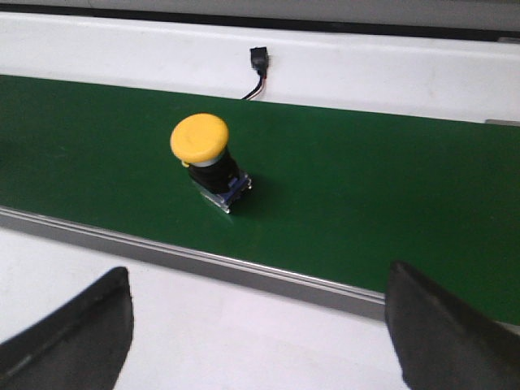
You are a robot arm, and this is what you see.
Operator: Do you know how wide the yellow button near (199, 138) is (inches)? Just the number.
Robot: 1.3
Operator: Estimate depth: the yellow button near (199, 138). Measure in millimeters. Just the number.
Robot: 235
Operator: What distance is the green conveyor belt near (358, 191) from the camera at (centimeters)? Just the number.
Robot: 29.6
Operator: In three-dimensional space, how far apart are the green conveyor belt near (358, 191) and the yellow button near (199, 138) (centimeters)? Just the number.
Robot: 12.9
